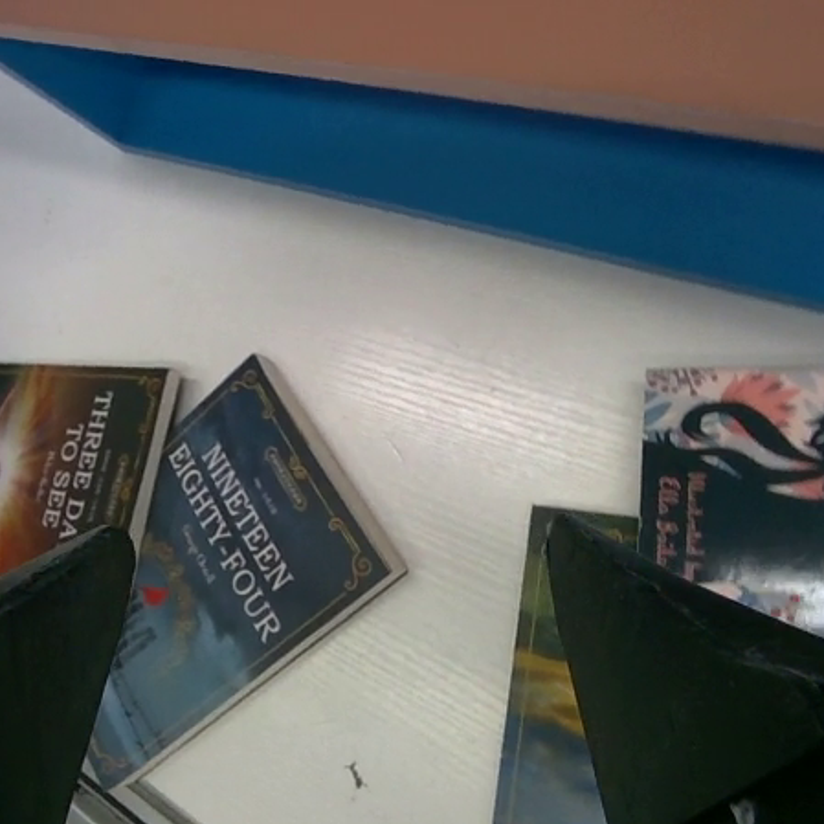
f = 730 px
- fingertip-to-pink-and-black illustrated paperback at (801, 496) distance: 19.9 centimeters
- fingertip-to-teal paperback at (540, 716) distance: 20.5 centimeters
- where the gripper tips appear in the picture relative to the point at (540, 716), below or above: above
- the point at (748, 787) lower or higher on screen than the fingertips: lower
